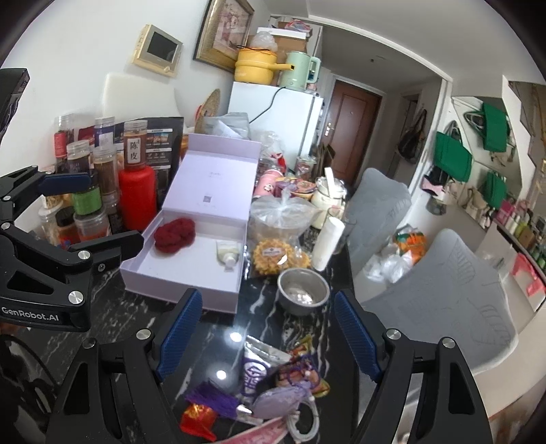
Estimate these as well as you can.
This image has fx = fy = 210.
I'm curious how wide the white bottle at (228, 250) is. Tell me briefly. Measured across, the white bottle at (228, 250) comes to 1.9 in.
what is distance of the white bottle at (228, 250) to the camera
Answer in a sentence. The white bottle at (228, 250) has a depth from the camera of 18.0 in.
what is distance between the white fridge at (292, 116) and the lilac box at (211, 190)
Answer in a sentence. The lilac box at (211, 190) lies at a distance from the white fridge at (292, 116) of about 29.6 in.
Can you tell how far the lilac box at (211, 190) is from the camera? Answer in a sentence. Seen from the camera, the lilac box at (211, 190) lies at a depth of 20.6 in.
